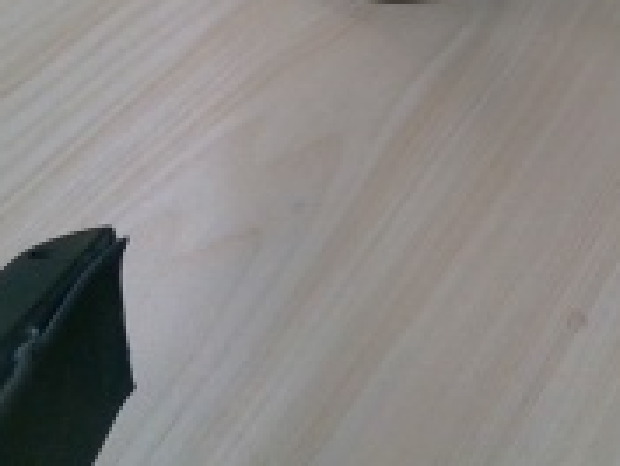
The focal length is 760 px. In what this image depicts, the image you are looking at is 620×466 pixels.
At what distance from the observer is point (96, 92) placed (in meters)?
0.22

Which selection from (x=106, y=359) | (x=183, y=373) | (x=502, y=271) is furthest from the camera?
(x=502, y=271)

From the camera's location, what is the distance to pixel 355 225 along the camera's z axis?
0.21 meters

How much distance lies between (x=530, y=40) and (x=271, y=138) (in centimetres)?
10.0

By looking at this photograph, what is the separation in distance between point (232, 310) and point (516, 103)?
115 mm

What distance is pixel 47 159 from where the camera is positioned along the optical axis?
209 mm

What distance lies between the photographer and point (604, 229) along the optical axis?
0.23m

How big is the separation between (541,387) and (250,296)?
0.265ft

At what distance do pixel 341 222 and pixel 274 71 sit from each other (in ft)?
0.18

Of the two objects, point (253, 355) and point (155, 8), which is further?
point (155, 8)

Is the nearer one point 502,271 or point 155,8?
point 502,271

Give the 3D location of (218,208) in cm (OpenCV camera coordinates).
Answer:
(-2.5, -0.7, 21.0)

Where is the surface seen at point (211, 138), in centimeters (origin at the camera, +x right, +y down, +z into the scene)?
(-2.8, -2.7, 21.9)

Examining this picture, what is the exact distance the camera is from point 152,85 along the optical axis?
0.22 metres

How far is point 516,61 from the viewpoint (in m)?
0.25

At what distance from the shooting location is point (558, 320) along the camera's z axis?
0.688 feet

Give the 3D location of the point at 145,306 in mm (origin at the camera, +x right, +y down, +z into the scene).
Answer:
(-42, 19, 195)

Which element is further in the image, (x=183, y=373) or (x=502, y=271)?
(x=502, y=271)

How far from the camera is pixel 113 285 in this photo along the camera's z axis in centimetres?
9.5

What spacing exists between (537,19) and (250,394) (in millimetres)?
165

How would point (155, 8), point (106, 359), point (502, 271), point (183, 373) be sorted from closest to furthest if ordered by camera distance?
point (106, 359), point (183, 373), point (502, 271), point (155, 8)

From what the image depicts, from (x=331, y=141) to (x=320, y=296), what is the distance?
4.9 centimetres

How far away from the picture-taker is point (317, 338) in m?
0.20
